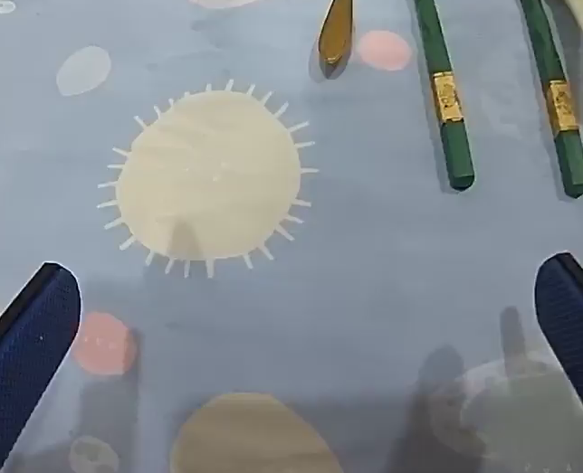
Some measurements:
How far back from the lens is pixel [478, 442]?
Looks like 0.137 metres.
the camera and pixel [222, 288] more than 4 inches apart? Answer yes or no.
yes
